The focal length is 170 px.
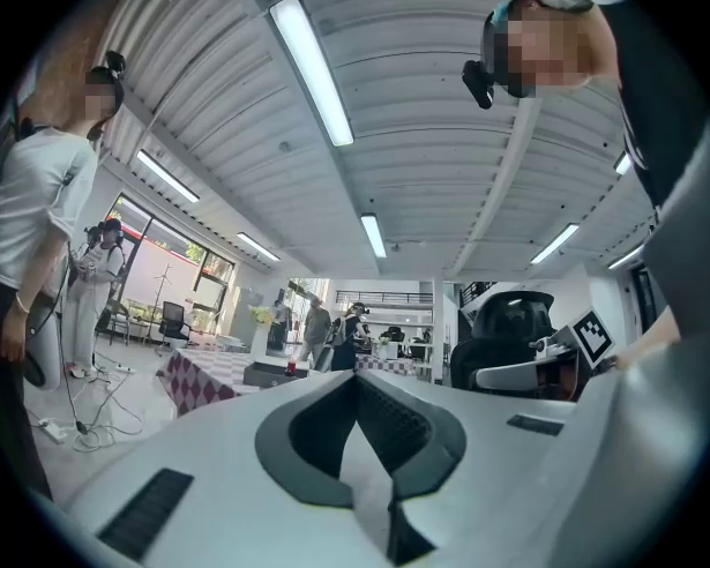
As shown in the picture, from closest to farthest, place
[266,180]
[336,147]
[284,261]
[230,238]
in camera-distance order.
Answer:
[336,147]
[266,180]
[230,238]
[284,261]

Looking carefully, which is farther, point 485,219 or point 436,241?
point 436,241

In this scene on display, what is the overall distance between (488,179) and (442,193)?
63.6cm

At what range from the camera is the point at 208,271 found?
3895mm

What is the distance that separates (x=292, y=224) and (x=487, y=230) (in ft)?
11.921

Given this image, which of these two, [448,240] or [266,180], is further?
[448,240]

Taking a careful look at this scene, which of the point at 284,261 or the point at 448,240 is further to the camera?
the point at 284,261

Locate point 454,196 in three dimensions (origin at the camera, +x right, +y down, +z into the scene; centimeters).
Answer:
(137.9, -121.1, 206.6)

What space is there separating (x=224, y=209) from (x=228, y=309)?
2713mm

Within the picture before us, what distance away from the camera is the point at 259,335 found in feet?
3.223

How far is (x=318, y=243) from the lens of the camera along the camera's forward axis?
12.521 feet

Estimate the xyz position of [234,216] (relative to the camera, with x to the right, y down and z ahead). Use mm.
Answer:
(-2477, -1376, 3047)

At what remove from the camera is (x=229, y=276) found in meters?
4.521

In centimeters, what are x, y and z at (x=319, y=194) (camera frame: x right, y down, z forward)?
(-53.8, -133.4, 239.7)

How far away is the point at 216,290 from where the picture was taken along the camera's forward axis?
164.85 inches

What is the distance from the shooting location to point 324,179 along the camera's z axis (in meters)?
2.113

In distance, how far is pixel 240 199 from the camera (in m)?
2.551

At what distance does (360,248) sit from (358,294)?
258.2cm

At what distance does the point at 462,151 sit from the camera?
143.5 cm

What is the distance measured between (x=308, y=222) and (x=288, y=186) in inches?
34.37

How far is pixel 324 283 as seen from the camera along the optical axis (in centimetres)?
589.7

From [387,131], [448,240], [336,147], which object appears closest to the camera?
[387,131]

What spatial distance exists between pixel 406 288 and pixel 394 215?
346.9 cm
